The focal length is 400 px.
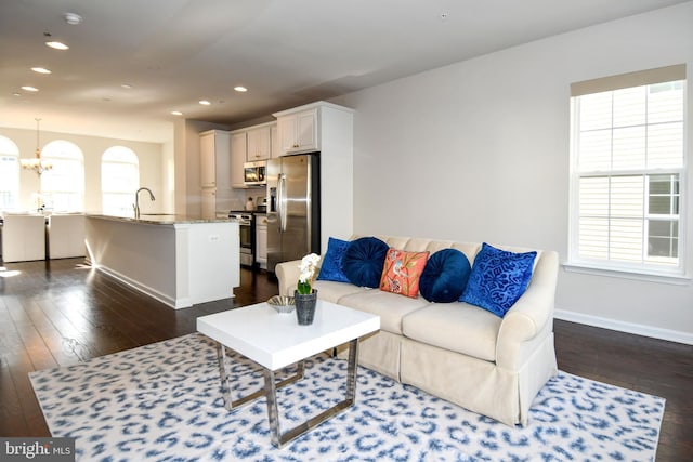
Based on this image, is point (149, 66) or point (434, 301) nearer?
point (434, 301)

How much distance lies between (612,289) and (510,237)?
3.26 feet

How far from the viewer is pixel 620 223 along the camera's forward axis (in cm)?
356

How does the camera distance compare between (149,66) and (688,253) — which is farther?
(149,66)

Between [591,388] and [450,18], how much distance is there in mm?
2992

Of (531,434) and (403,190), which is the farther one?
(403,190)

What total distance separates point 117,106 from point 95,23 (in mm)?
3567

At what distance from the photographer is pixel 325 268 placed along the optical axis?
3.35 m

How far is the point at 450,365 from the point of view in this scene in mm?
2230

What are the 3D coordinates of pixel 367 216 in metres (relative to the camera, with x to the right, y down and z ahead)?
(0.29, -0.20, 5.52)

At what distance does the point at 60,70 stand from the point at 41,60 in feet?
1.30

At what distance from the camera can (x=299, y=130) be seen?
5.57 meters

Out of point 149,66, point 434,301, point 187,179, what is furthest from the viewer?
point 187,179

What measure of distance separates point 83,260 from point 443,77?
7.30 metres

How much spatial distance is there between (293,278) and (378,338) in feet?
3.09

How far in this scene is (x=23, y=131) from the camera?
348 inches

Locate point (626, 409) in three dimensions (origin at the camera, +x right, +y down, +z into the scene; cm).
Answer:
(154, 98, 219)

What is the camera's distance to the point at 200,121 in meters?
7.75

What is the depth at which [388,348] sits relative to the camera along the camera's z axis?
255 centimetres

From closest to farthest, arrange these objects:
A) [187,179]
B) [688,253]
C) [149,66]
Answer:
[688,253]
[149,66]
[187,179]

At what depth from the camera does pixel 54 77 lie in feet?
16.6

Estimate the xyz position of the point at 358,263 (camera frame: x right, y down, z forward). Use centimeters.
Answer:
(10, 26, 318)

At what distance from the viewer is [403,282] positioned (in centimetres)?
287
